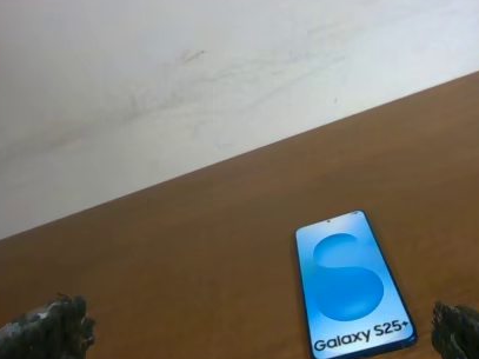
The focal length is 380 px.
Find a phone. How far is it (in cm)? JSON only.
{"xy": [361, 327], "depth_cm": 28.1}
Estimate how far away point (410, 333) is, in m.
0.264
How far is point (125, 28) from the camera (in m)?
0.534
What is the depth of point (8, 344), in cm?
6.9
